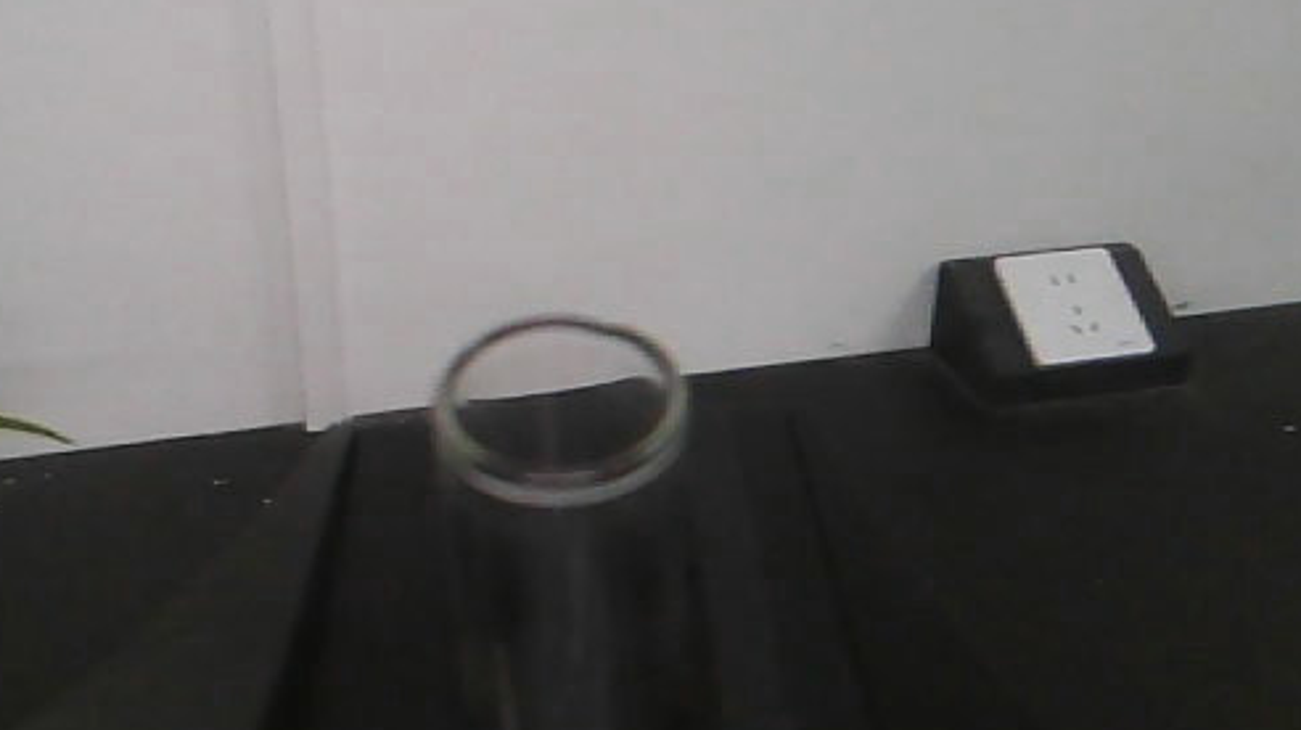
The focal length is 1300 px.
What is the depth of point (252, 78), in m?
0.768
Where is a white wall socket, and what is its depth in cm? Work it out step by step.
Location: (1066, 294)
Edges: (1013, 312), (1134, 299)
Apparent span = √((1134 − 1013)² + (312 − 299)²) = 122 px
Actual span ≈ 8.6 cm
Depth = focal length × actual span ÷ apparent span = 1300 × 8.6 ÷ 122 = 91.6 cm
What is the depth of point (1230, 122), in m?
0.928
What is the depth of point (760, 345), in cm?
91.3
